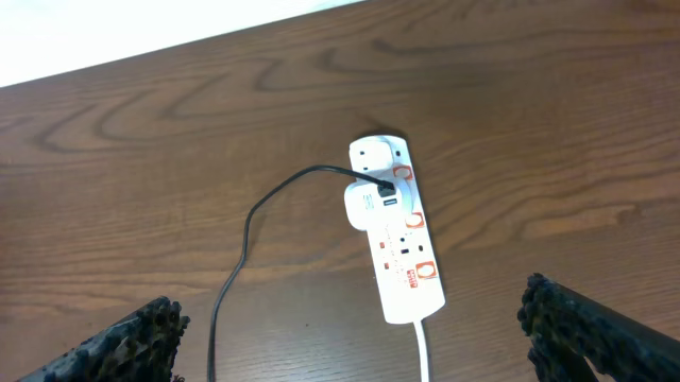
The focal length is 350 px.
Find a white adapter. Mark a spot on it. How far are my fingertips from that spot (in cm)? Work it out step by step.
Where the fingertips would meet: at (335, 315), depth ≈ 9.5 cm
White adapter: at (386, 213), depth ≈ 35.1 cm
Forward = object depth − fingertip depth = 35.1 − 9.5 = 25.6 cm
Right of the fingertips ≈ 5.0 cm
Down from the fingertips ≈ -1.0 cm
Distance = √(forward² + right² + down²) = √(25.6² + 5.0² + (-1.0)²) = 26.1 cm
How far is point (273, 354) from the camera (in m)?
0.39
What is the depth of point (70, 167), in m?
0.48
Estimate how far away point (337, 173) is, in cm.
42.5
